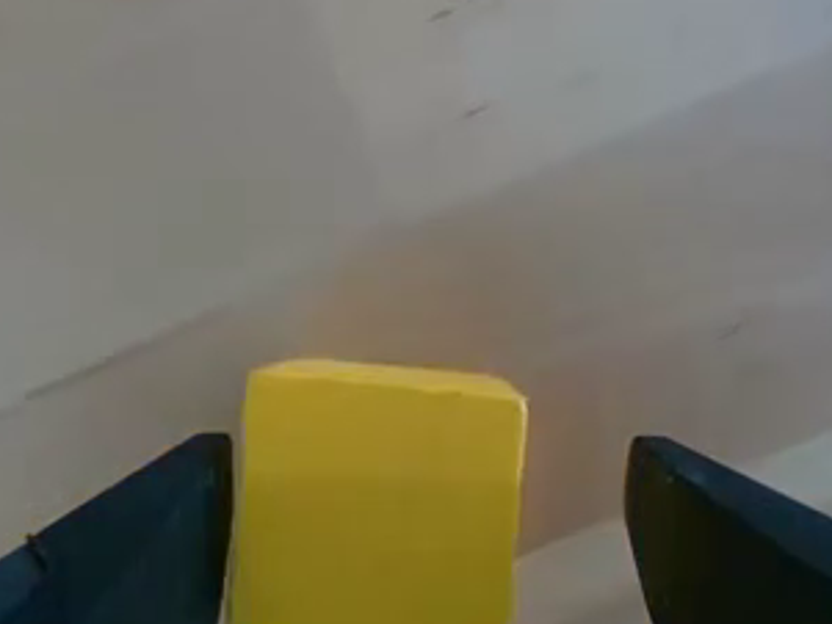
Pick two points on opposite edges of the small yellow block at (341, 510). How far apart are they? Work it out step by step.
Physical size ≈ 3.3 cm
Endpoints: (234, 502), (520, 526)
Apparent size = √((520 - 234)² + (526 - 502)²) = 287 px
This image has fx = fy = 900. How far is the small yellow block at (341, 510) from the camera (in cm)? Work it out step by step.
Distance = focal length × physical size / apparent size = 900 × 3.3 / 287 = 10.3 cm
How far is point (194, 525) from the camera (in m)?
0.089
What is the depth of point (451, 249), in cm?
12.9
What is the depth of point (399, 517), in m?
0.101
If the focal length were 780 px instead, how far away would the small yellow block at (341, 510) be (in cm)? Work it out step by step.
Distance = focal length × physical size / apparent size = 780 × 3.3 / 287 = 9.0 cm
